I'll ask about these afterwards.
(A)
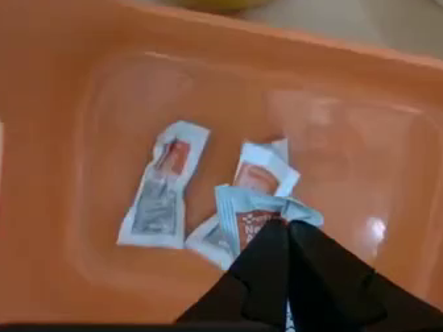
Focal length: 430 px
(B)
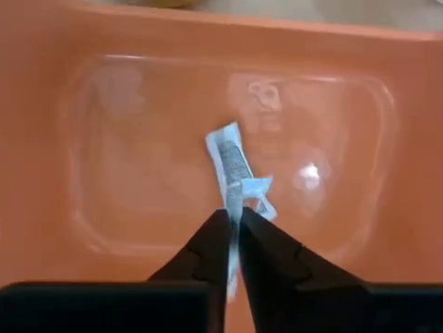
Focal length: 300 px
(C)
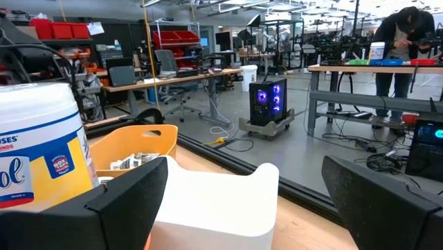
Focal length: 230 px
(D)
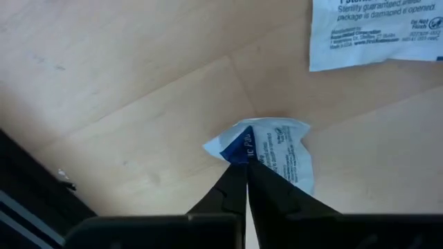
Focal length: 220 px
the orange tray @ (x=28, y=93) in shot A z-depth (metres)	0.152
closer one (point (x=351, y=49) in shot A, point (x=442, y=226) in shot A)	point (x=351, y=49) in shot A
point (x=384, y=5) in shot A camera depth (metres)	0.183
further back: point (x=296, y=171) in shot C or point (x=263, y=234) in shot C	point (x=296, y=171) in shot C
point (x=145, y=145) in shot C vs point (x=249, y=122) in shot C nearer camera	point (x=145, y=145) in shot C
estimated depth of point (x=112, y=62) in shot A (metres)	0.188
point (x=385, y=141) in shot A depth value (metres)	0.193
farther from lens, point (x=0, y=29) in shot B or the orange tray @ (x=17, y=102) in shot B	orange tray @ (x=17, y=102) in shot B
